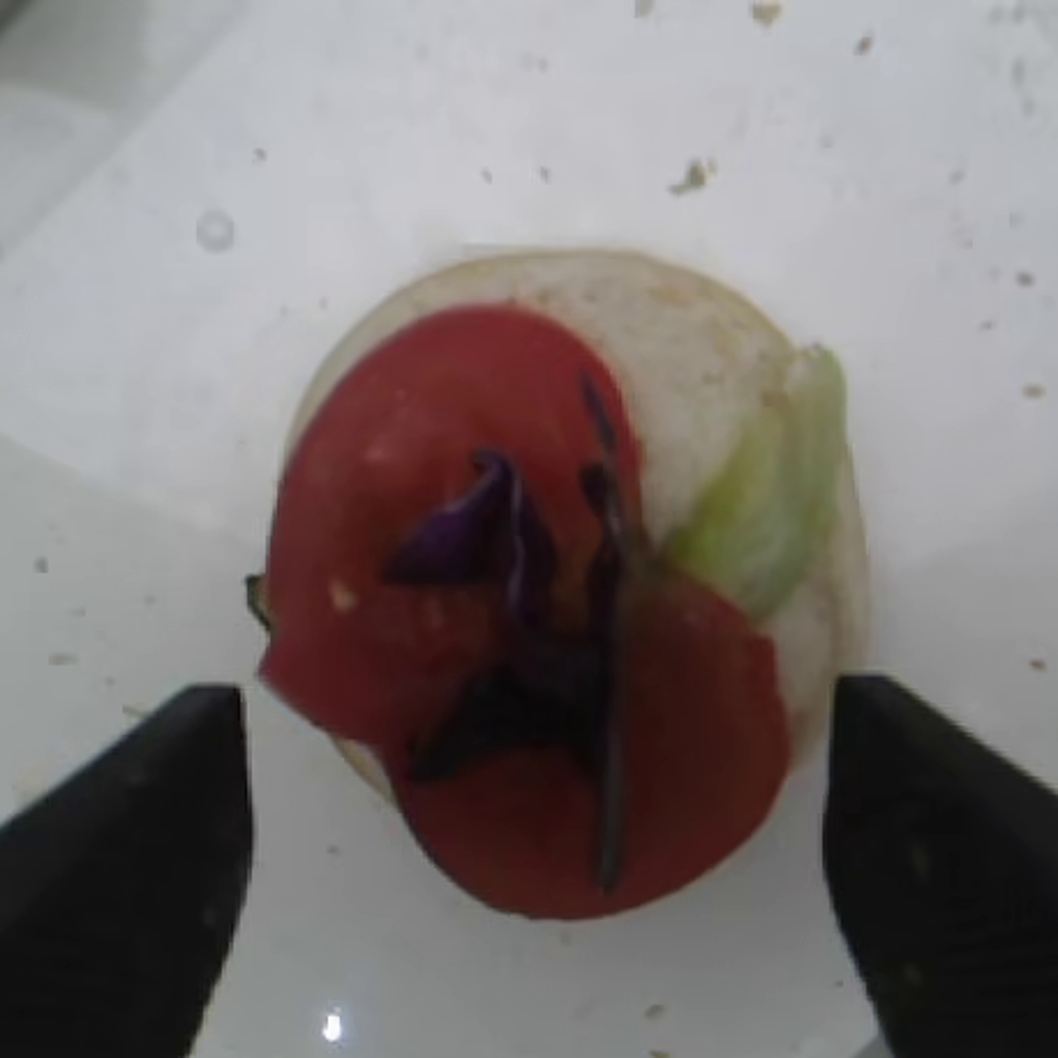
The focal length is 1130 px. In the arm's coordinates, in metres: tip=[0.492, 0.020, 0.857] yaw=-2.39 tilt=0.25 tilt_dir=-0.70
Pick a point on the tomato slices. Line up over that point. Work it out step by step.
Tomato slices: at (511, 828)
Going straight down, the gripper lands at: (544, 673)
Error right in the image ≈ -0.005 m
Error up in the image ≈ -0.023 m
Image right, in the arm's axes = (cos(yaw), sin(yaw)) = (cos(-2.39), sin(-2.39)) = (-0.731, -0.683)
Image up, in the arm's axes = (-sin(yaw), cos(yaw)) = (0.683, -0.731)
Move = error right × image right + error up × image up = -0.005 × (-0.731, -0.683) + (-0.023) × (0.683, -0.731) = (-0.012, 0.020) m
New position = tip + move = (0.492, 0.020) + (-0.012, 0.020) = (0.480, 0.040) m
Length of the move = √((-0.012)² + 0.020²) = 0.023 m
Lined up before moving (within 0.02 m)? 0.023 ≥ 0.02, so no
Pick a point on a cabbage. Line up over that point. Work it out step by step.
Cabbage: at (523, 636)
Going straight down, the gripper lands at: (544, 673)
Error right in the image ≈ -0.003 m
Error up in the image ≈ 0.006 m
Image right, in the arm's axes = (cos(yaw), sin(yaw)) = (cos(-2.39), sin(-2.39)) = (-0.731, -0.683)
Image up, in the arm's axes = (-sin(yaw), cos(yaw)) = (0.683, -0.731)
Move = error right × image right + error up × image up = -0.003 × (-0.731, -0.683) + 0.006 × (0.683, -0.731) = (0.006, -0.002) m
New position = tip + move = (0.492, 0.020) + (0.006, -0.002) = (0.498, 0.018) m
Length of the move = √(0.006² + (-0.002)²) = 0.006 m
Lined up before moving (within 0.02 m)? 0.006 < 0.02, so yes
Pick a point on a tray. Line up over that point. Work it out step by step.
Tray: at (989, 278)
Going straight down, the gripper lands at: (544, 673)
Error right in the image ≈ 0.067 m
Error up in the image ≈ 0.055 m
Image right, in the arm's axes = (cos(yaw), sin(yaw)) = (cos(-2.39), sin(-2.39)) = (-0.731, -0.683)
Image up, in the arm's axes = (-sin(yaw), cos(yaw)) = (0.683, -0.731)
Move = error right × image right + error up × image up = 0.067 × (-0.731, -0.683) + 0.055 × (0.683, -0.731) = (-0.011, -0.086) m
New position = tip + move = (0.492, 0.020) + (-0.011, -0.086) = (0.481, -0.066) m
Length of the move = √((-0.011)² + (-0.086)²) = 0.087 m
Lined up before moving (within 0.02 m)? 0.087 ≥ 0.02, so no
